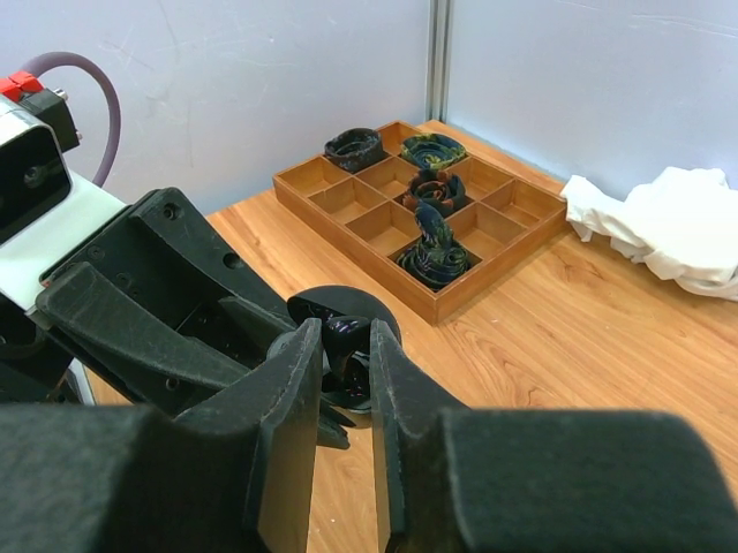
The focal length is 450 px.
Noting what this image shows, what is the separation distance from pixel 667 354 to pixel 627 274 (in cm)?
12.2

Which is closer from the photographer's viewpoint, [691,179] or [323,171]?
[691,179]

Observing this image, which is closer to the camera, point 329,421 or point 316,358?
point 316,358

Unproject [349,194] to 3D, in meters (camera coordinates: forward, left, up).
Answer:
(0.680, 0.024, 0.120)

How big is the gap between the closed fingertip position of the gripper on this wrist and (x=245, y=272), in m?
0.068

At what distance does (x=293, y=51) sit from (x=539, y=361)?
558 mm

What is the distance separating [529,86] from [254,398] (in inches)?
30.42

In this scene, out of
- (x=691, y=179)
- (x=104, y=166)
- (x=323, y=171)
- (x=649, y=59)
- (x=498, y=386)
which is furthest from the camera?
(x=323, y=171)

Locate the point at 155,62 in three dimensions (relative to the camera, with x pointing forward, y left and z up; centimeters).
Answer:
(57.4, 27.2, 27.2)

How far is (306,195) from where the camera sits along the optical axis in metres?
0.696

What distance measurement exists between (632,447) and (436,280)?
48.1cm

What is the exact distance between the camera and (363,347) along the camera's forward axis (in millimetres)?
144

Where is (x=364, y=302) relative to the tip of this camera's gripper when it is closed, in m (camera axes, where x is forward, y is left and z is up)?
(0.010, -0.006, 0.009)

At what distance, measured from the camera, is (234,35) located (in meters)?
0.613

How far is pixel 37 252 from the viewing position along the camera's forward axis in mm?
175

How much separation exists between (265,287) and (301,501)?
0.107 meters

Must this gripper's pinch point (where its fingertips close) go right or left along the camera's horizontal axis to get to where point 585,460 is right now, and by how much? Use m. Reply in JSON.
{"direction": "right", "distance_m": 0.022}

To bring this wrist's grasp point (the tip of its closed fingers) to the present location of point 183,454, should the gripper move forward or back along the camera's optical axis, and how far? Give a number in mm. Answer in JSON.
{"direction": "back", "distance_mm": 106}

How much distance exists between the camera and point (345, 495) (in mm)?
394

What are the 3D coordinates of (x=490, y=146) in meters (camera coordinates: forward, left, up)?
(0.811, -0.226, 0.229)

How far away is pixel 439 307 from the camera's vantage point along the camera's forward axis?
50.3cm

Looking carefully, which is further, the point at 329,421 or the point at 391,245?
the point at 391,245

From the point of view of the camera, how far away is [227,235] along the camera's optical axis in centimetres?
66.5

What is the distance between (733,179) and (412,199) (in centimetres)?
39.6

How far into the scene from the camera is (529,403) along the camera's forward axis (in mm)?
447

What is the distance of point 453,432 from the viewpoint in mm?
37

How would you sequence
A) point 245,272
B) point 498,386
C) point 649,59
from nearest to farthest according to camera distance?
point 245,272 → point 498,386 → point 649,59
